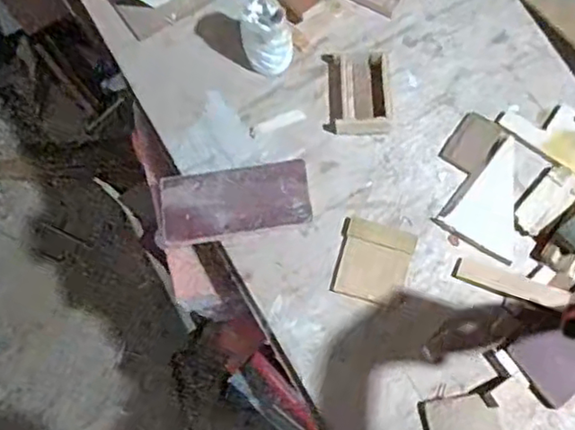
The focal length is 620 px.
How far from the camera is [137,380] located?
1.569 metres

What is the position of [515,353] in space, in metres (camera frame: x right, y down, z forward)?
(0.281, 0.170, 0.735)

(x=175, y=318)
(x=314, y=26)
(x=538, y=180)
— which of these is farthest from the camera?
(x=175, y=318)

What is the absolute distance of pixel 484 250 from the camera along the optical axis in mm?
779

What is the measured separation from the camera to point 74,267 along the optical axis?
5.373ft

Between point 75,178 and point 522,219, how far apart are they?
130.1cm

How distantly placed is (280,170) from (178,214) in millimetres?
146

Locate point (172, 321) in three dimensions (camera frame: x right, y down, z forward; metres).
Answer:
(-0.286, 0.270, 1.576)

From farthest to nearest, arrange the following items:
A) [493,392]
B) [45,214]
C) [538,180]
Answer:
1. [45,214]
2. [538,180]
3. [493,392]

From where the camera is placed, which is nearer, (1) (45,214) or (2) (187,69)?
(2) (187,69)

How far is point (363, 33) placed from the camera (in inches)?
35.56

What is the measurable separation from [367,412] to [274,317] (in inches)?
6.55

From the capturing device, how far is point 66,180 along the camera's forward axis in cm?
174.2

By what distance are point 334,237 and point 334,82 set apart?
0.228m

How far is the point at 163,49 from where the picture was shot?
0.932 metres

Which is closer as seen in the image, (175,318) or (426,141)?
(426,141)

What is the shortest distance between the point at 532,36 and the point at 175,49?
52.2 centimetres

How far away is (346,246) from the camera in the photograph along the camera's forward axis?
2.635ft

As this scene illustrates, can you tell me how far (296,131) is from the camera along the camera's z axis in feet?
2.835

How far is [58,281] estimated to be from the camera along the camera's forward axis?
5.359ft

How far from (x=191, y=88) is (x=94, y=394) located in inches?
37.74

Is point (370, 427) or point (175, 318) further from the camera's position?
point (175, 318)

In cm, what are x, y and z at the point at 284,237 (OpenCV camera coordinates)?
(-0.2, 3.0, 80.8)
